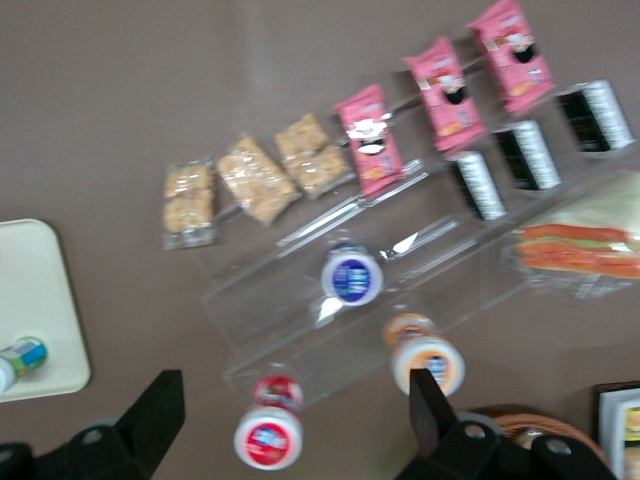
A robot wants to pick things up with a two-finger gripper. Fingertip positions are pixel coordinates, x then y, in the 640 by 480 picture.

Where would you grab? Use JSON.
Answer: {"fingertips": [[162, 206], [221, 201]]}

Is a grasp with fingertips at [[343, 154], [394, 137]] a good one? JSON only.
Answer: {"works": true}

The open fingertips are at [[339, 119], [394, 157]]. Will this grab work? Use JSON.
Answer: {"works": false, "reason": "too_narrow"}

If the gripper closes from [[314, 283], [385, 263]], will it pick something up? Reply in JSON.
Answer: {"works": true}

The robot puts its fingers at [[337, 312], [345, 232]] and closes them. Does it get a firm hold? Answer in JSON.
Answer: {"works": true}

